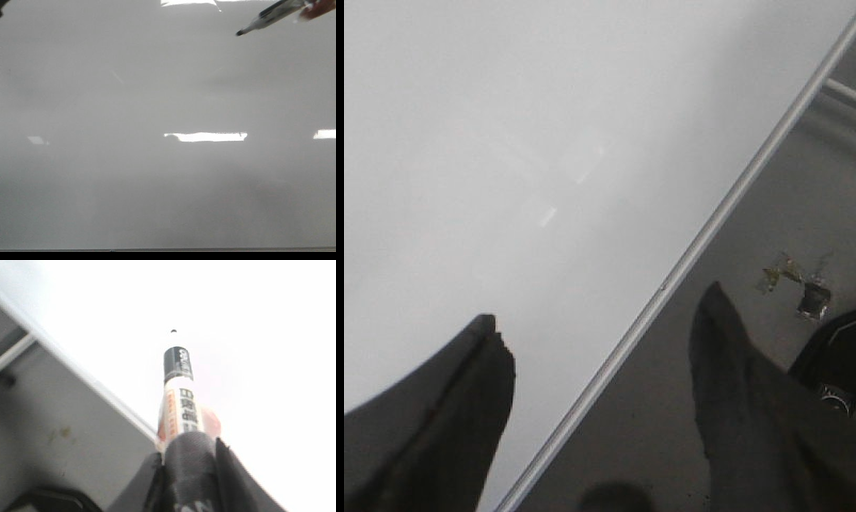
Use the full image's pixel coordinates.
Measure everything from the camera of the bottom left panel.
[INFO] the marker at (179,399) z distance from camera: 136 mm.
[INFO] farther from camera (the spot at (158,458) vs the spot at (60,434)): The spot at (60,434).
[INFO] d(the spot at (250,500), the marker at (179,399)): 65 mm.
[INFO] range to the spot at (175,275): 361 mm.
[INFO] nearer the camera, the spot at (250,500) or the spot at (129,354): The spot at (250,500).
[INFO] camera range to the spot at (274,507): 74 mm.
